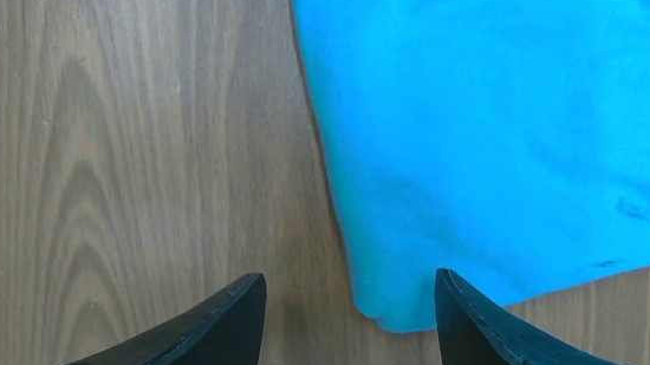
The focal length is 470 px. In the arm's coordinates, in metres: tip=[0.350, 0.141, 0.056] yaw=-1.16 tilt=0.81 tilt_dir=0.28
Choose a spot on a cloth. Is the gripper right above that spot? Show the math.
Cloth: pixel (526, 95)
Where the gripper would land: (340, 267)
Gap right in the image ≈ 0.072 m
Gap up in the image ≈ 0.065 m
Image right, in the arm's axes = (cos(yaw), sin(yaw)) = (cos(-1.16), sin(-1.16)) = (0.399, -0.917)
Image up, in the arm's axes = (-sin(yaw), cos(yaw)) = (0.917, 0.399)
Move = gap right × image right + gap up × image up = 0.072 × (0.399, -0.917) + 0.065 × (0.917, 0.399) = (0.088, -0.040) m
New position = tip + move = (0.350, 0.141) + (0.088, -0.040) = (0.438, 0.101) m
Distance to move = √(0.088² + (-0.040)²) = 0.097 m
Lined up (within 0.02 m)? 0.097 ≥ 0.02, so no
